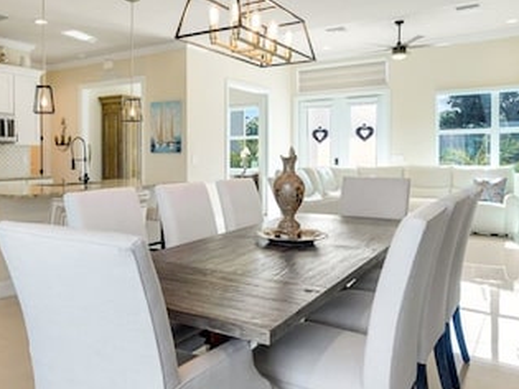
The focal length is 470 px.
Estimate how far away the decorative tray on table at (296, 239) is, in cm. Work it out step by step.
Edges: (258, 236), (326, 235)
Real span ≈ 35.6 cm
Span in pixels = √((326 - 258)² + (236 - 235)²) = 68 px
Distance = focal length · real span / span in pixels = 470 · 35.6 / 68 = 246.1 cm
